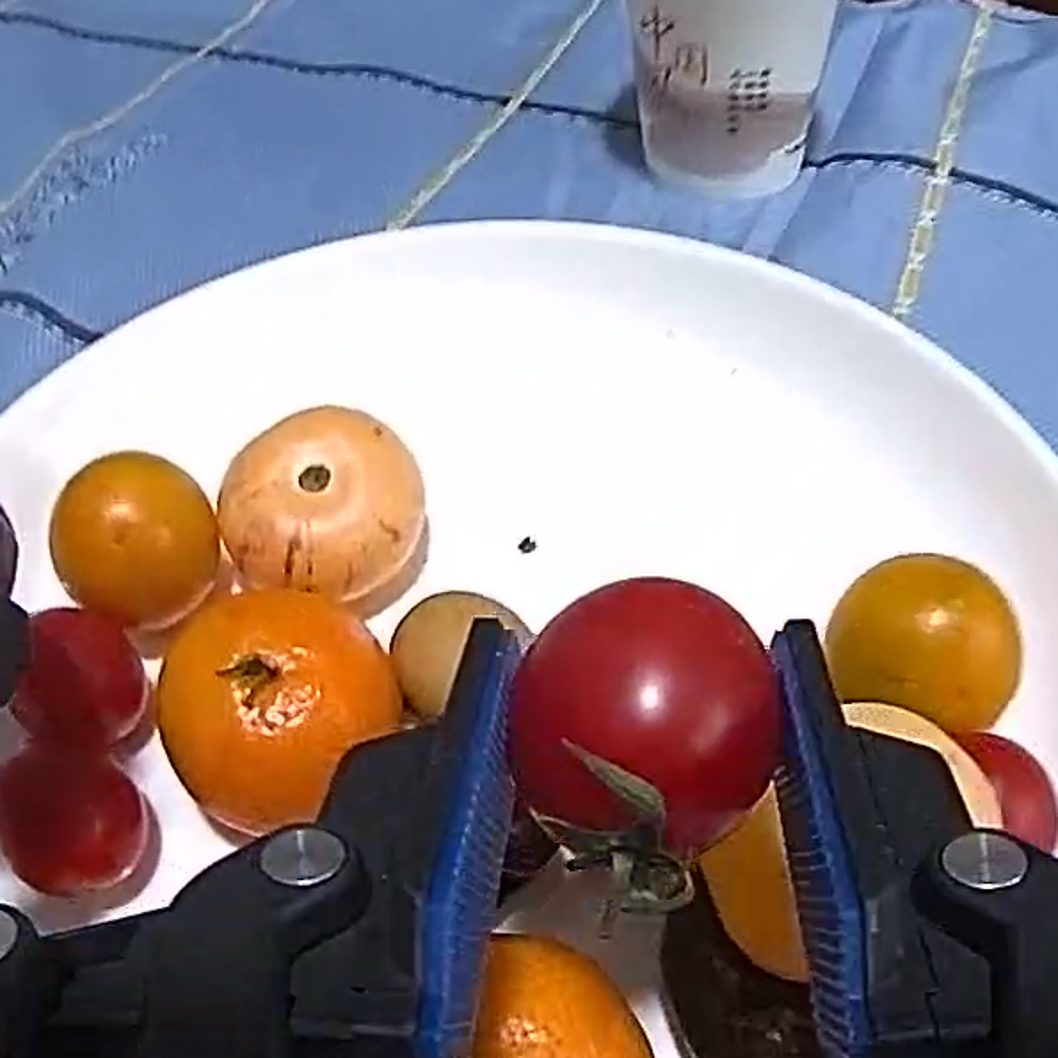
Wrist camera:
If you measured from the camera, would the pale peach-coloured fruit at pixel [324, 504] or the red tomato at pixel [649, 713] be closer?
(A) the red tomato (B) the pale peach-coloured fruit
A
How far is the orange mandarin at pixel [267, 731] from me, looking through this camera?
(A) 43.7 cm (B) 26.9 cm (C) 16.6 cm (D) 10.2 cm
C
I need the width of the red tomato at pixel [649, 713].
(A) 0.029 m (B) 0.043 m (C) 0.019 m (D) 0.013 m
A
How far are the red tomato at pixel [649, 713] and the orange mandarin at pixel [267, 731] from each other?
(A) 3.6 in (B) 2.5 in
A
